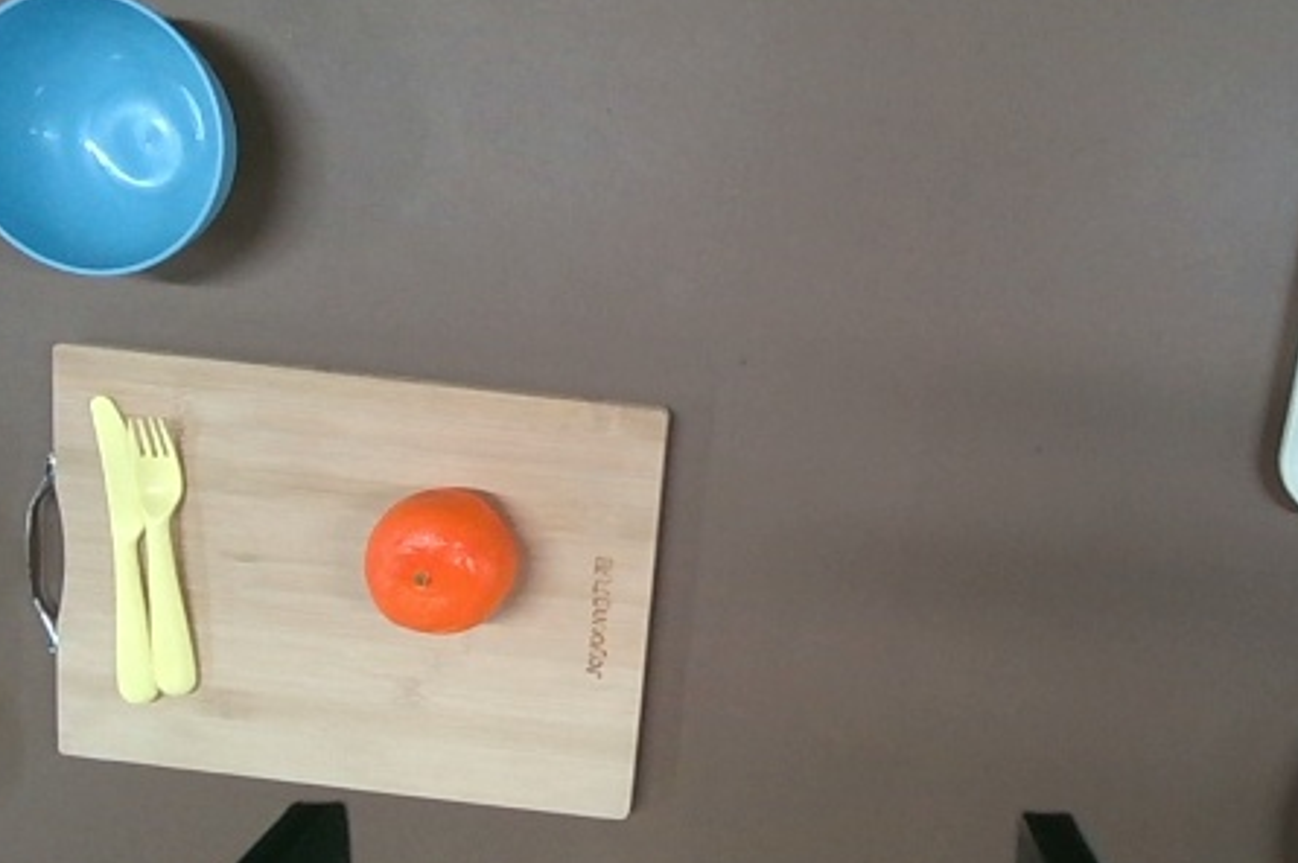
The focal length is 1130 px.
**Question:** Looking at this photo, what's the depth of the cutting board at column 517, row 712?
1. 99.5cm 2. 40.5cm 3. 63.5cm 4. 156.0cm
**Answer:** 3

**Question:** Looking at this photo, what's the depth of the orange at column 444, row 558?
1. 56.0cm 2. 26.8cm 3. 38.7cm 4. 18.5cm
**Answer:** 1

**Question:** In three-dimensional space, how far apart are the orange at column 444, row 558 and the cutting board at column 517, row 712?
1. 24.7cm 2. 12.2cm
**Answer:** 2

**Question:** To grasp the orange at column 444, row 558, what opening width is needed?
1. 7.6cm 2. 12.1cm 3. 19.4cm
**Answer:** 1

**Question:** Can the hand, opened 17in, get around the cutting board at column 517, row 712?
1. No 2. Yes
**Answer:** 2

